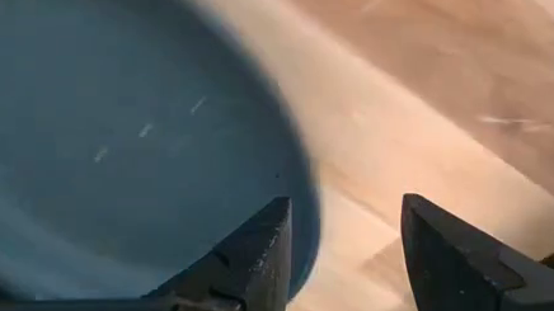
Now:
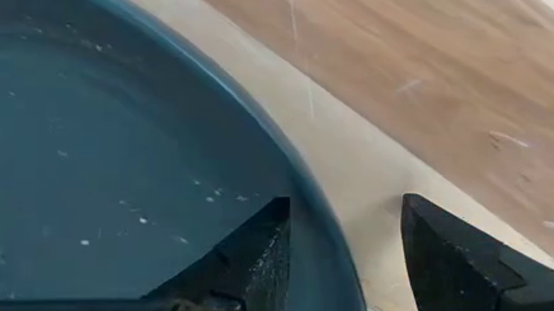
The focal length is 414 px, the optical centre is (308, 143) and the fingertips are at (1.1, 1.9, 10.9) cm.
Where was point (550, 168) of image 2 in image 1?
[476, 70]
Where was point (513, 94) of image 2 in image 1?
[444, 11]
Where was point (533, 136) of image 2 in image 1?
[461, 43]
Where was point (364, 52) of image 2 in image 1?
out of view
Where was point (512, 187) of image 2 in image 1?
[450, 87]
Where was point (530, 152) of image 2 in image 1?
[461, 57]
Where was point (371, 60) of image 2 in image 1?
out of view
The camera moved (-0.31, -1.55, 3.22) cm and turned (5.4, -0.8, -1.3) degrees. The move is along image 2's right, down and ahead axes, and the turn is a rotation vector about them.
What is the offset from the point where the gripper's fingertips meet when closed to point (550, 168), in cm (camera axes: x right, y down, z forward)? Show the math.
Same point in image 1: (476, 70)
Lens distortion: small
Corrected for the turn = (476, 70) rotated by (-5.4, 0.8, 1.3) degrees = (482, 113)
Disparity in x = 482 - 550 = -68 px
Pixels from centre = 482 - 308 = 174 px
Depth = (focal length · move right - pixels from centre · move ahead) / disparity = (414 · (-0.31) - 174 · 3.22) / (-68) = (-128.34 - 560.28) / (-68) = -688.62 / (-68) = 10.1 cm
Right of the camera = (x - centre x) · depth / focal length = (550 - 308) · 10.1 / 414 = 5.9 cm
Down from the camera = (y - centre y) · depth / focal length = (168 - 143) · 10.1 / 414 = 0.6 cm
Offset = (right, down, depth) - fingertips = (5.9, 0.6, 10.1) - (1.1, 1.9, 10.9) = (4.8, -1.3, -0.8) cm
Would closing now pinch that exact spot? maybe
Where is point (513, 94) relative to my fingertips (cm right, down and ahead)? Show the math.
Same point in image 1: (444, 11)
Lens distortion: small
Corrected for the turn = (444, 11) rotated by (-5.4, 0.8, 1.3) degrees = (449, 55)
Disparity in x = 449 - 513 = -64 px
Pixels from centre = 449 - 308 = 141 px
Depth = (focal length · move right - pixels from centre · move ahead) / disparity = (414 · (-0.31) - 141 · 3.22) / (-64) = (-128.34 - 454.02) / (-64) = -582.36 / (-64) = 9.1 cm
Right of the camera = (x - centre x) · depth / focal length = (513 - 308) · 9.1 / 414 = 4.5 cm
Down from the camera = (y - centre y) · depth / focal length = (94 - 143) · 9.1 / 414 = -1.1 cm
Offset = (right, down, depth) - fingertips = (4.5, -1.1, 9.1) - (1.1, 1.9, 10.9) = (3.4, -3.0, -1.8) cm
Would closing now pinch that exact spot? no
